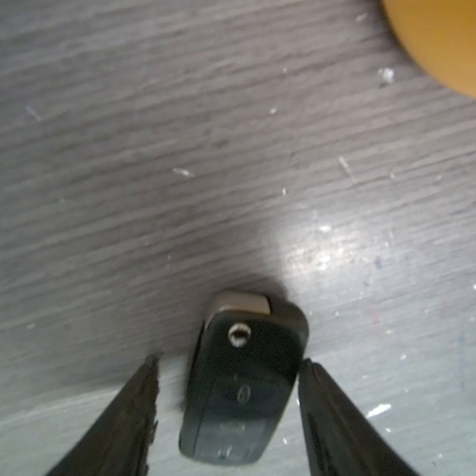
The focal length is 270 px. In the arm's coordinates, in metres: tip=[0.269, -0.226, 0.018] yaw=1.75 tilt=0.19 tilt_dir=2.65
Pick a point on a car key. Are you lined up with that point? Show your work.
Car key: at (244, 383)
Going straight down, the gripper lands at: (224, 380)
Gap right in the picture ≈ 0.005 m
Gap up in the picture ≈ 0.010 m
Picture right, in the arm's axes = (cos(yaw), sin(yaw)) = (cos(1.75), sin(1.75)) = (-0.178, 0.984)
Picture up, in the arm's axes = (-sin(yaw), cos(yaw)) = (-0.984, -0.178)
Move = gap right · picture right + gap up · picture up = 0.005 · (-0.178, 0.984) + 0.010 · (-0.984, -0.178) = (-0.011, 0.003) m
New position = tip + move = (0.269, -0.226) + (-0.011, 0.003) = (0.258, -0.223) m
Length of the move = √((-0.011)² + 0.003²) = 0.011 m
Lined up (within 0.02 m)? 0.011 < 0.02, so yes
